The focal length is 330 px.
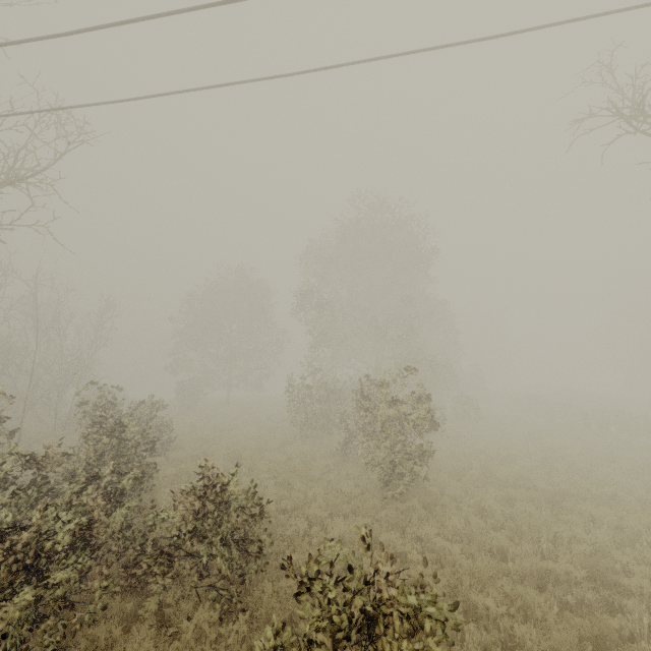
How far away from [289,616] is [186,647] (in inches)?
66.1

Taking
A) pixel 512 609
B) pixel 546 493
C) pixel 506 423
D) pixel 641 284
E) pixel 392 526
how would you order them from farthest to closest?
pixel 641 284 > pixel 506 423 > pixel 546 493 > pixel 392 526 > pixel 512 609

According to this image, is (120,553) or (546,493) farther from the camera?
(546,493)

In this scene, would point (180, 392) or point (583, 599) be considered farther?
point (180, 392)

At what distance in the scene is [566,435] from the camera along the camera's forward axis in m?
19.4

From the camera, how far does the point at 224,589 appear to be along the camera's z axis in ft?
18.1

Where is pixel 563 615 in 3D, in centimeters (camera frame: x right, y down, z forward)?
(435, 532, 596)

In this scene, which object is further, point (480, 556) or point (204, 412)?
point (204, 412)

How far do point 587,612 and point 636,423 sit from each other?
19889 mm

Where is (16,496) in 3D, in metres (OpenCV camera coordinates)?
(-5.86, 3.25, 6.18)

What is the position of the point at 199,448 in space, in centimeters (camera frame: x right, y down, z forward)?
(-613, 598, 1589)

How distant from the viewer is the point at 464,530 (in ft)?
27.1

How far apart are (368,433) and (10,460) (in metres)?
8.88

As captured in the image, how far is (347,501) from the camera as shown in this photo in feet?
34.0

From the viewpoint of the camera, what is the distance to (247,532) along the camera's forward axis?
6.67m

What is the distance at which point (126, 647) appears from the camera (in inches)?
188

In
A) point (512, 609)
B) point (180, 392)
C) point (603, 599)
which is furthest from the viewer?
point (180, 392)

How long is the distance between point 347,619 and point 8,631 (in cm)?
397

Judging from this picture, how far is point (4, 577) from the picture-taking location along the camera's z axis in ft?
13.7

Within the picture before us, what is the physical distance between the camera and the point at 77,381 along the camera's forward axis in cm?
2011

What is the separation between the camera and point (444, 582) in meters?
6.36

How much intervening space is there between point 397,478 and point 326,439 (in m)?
8.10
